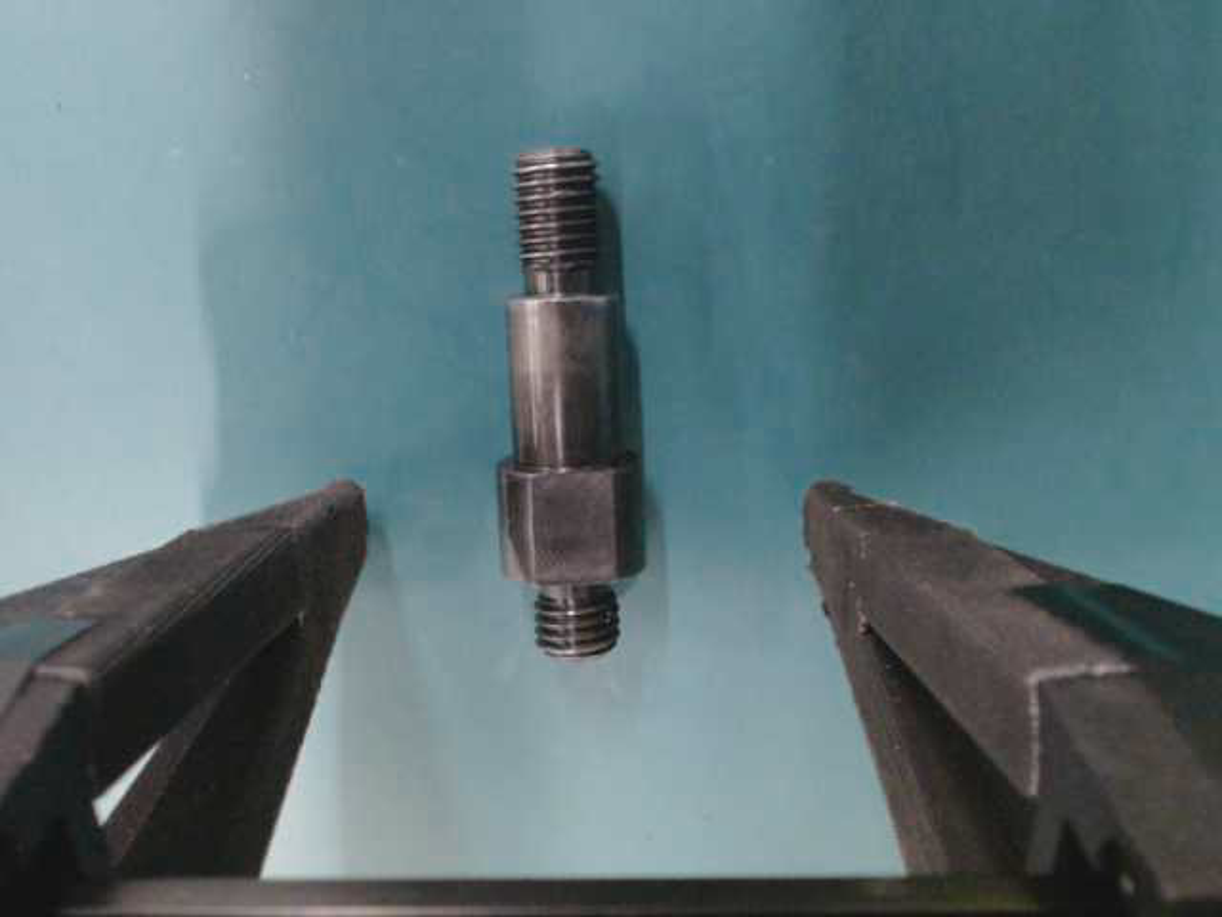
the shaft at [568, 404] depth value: 15.6 centimetres
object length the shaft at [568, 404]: 6.4 centimetres
